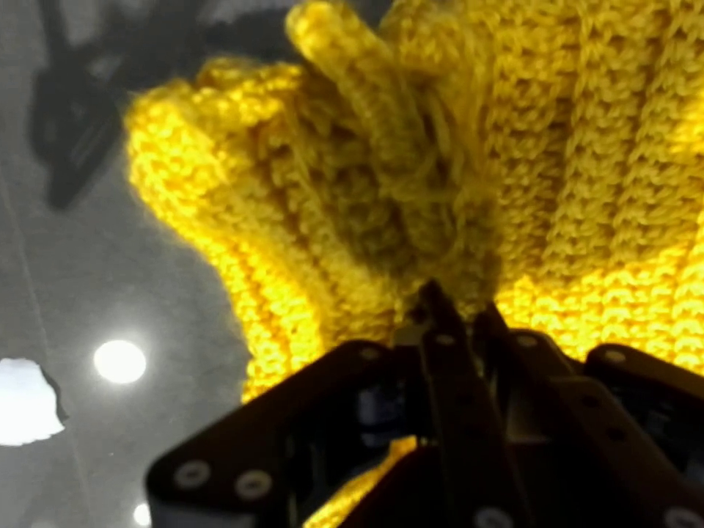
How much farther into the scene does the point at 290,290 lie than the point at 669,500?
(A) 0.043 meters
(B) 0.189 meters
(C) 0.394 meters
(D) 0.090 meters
(D) 0.090 meters
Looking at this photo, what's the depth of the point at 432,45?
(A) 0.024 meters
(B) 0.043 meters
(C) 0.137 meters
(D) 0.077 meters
(C) 0.137 meters
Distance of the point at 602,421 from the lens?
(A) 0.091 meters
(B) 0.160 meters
(A) 0.091 meters
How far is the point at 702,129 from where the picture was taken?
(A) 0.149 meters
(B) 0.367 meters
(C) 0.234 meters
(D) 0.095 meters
(A) 0.149 meters
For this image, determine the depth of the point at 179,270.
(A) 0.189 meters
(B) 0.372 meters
(A) 0.189 meters
